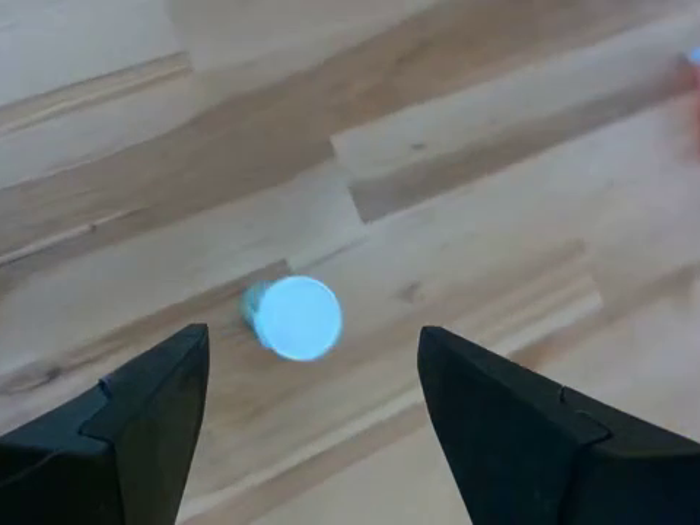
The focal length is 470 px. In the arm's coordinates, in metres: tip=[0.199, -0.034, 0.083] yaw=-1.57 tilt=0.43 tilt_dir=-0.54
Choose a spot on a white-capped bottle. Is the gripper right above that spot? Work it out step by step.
White-capped bottle: pixel (292, 317)
Going straight down, the gripper lands at: (283, 330)
Error right in the image ≈ 0.003 m
Error up in the image ≈ 0.004 m
Image right, in the arm's axes = (cos(yaw), sin(yaw)) = (cos(-1.57), sin(-1.57)) = (0.001, -1.000)
Image up, in the arm's axes = (-sin(yaw), cos(yaw)) = (1.000, 0.001)
Move = error right × image right + error up × image up = 0.003 × (0.001, -1.000) + 0.004 × (1.000, 0.001) = (0.004, -0.003) m
Goal = tip + move = (0.199, -0.034) + (0.004, -0.003) = (0.203, -0.037) m
Distance to move = √(0.004² + (-0.003)²) = 0.005 m
Lined up (within 0.02 m)? 0.005 < 0.02, so yes
